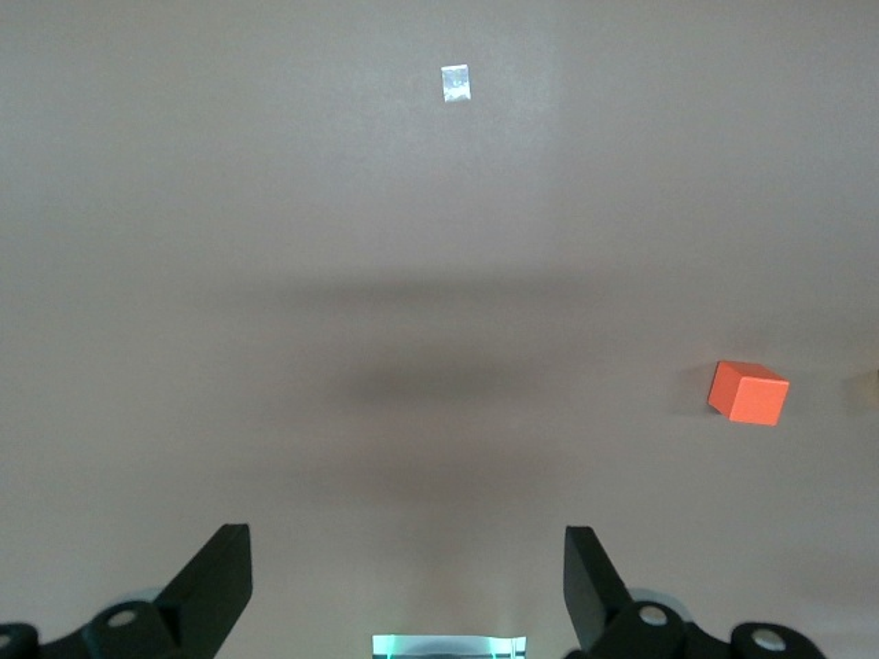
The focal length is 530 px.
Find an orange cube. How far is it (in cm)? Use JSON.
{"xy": [747, 394], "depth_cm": 52.6}
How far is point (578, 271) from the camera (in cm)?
53.8
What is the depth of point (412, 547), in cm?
63.3
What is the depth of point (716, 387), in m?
0.57
